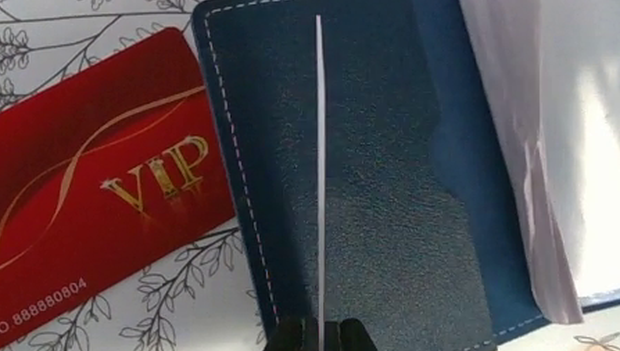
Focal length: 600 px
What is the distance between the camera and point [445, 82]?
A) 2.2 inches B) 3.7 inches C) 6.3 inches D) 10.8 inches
C

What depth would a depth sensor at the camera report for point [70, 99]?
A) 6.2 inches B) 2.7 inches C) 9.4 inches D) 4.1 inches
A

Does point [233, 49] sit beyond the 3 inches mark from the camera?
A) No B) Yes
B

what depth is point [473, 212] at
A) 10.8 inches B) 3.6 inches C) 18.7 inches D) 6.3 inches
D

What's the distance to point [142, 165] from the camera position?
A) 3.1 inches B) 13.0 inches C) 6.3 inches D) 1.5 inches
C

